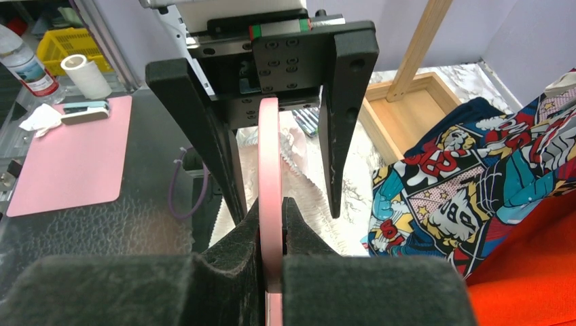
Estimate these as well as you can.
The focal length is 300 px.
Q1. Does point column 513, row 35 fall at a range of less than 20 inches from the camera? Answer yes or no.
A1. no

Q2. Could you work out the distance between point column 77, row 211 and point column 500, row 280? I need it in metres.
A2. 0.728 metres

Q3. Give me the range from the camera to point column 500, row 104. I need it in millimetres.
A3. 792 millimetres

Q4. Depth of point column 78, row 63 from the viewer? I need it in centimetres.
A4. 70.9 centimetres

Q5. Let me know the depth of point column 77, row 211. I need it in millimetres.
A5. 598 millimetres

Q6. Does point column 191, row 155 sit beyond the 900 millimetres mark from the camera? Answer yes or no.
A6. no

